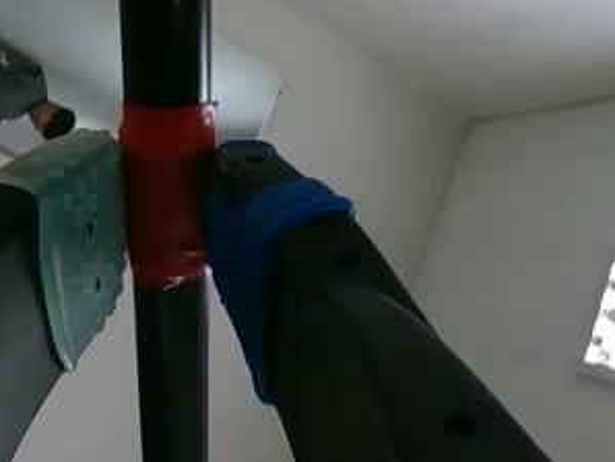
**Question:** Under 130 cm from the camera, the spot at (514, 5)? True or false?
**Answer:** false

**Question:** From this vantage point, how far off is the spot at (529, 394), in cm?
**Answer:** 217 cm

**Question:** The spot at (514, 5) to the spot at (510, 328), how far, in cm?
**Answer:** 89 cm

